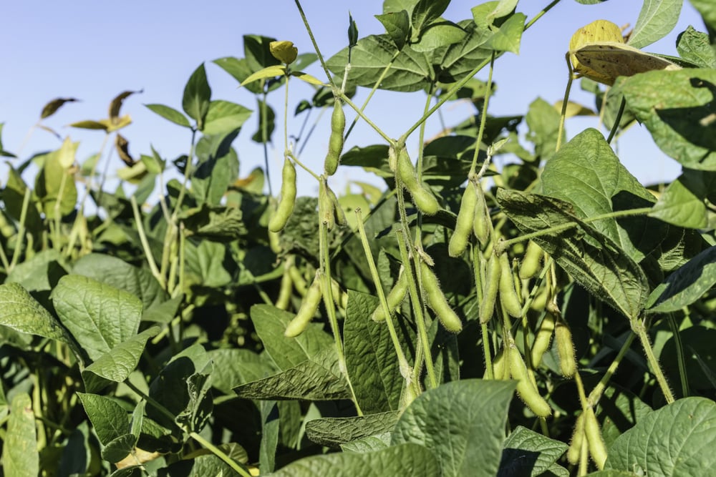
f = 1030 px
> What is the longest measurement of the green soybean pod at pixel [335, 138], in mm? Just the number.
47
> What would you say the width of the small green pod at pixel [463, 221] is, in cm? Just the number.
0.9
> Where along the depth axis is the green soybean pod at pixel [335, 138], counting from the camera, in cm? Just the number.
64.8
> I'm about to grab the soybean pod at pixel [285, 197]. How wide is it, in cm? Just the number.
1.0
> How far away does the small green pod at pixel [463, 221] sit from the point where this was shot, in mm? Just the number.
612
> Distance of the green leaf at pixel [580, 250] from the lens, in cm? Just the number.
63.3
